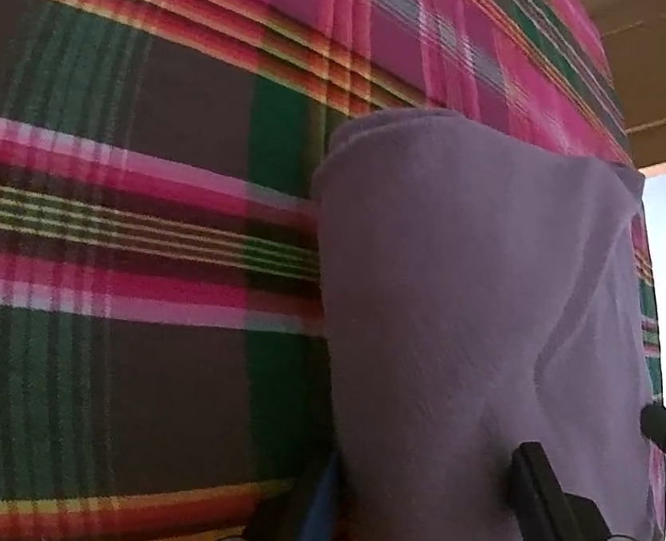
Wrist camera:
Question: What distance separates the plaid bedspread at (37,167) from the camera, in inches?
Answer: 3.9 in

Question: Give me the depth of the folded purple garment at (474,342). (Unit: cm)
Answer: 11.6 cm

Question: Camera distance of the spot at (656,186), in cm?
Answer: 127.0 cm

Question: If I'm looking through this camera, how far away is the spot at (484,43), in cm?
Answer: 28.5 cm

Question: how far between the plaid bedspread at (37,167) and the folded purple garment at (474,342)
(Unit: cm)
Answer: 11.5 cm

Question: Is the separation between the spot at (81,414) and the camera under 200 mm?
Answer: yes

